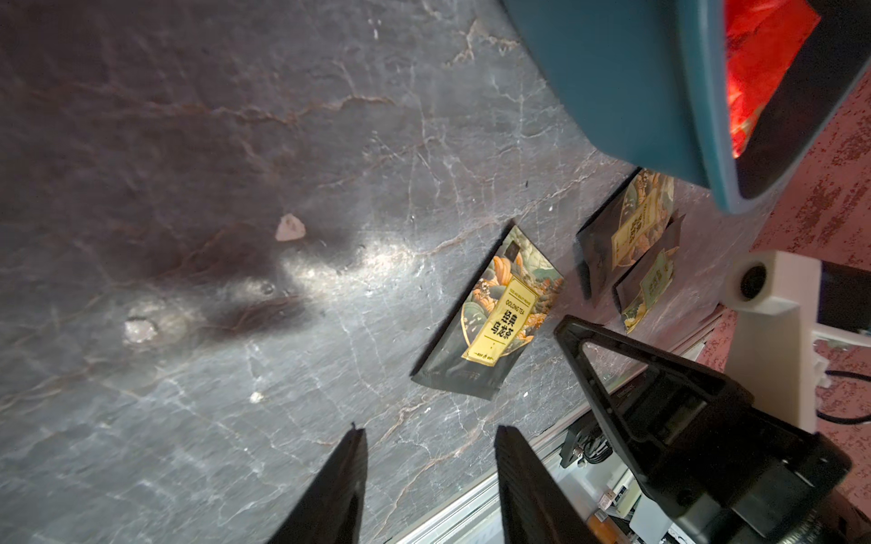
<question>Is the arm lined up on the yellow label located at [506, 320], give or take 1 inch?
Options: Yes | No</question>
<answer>No</answer>
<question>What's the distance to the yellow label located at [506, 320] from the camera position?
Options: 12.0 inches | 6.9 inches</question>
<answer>6.9 inches</answer>
